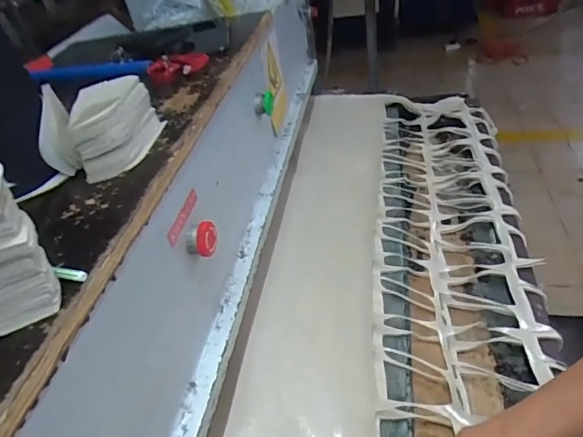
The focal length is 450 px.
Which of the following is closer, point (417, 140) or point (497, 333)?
point (497, 333)

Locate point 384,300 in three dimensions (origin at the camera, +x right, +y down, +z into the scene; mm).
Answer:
(138, 122, 673)

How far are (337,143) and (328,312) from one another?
1.798ft

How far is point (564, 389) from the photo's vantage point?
16.16 inches

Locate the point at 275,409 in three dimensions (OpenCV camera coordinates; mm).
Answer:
(-19, 236, 559)

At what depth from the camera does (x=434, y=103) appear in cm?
109.6

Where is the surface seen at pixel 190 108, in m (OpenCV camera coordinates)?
(-0.122, -0.133, 0.546)

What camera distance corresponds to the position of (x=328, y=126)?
3.661ft

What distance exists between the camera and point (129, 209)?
390 mm

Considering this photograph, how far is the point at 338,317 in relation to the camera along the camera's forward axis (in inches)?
26.17

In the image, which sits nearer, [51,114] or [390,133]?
[51,114]

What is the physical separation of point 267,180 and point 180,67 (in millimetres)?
232

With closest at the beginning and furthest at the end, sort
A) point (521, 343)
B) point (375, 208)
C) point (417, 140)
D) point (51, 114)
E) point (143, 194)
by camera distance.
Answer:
point (143, 194)
point (51, 114)
point (521, 343)
point (375, 208)
point (417, 140)

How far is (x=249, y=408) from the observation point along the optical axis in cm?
55.3

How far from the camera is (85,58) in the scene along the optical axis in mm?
857

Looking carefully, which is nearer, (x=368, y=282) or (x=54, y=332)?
(x=54, y=332)

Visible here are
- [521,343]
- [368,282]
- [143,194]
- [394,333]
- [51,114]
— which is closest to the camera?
[143,194]

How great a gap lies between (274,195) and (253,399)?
0.330 meters

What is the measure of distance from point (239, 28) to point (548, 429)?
802mm

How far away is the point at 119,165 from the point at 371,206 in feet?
1.597

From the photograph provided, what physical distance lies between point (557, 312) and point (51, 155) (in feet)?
6.219

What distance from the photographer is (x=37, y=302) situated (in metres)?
0.305

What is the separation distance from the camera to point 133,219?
387 millimetres
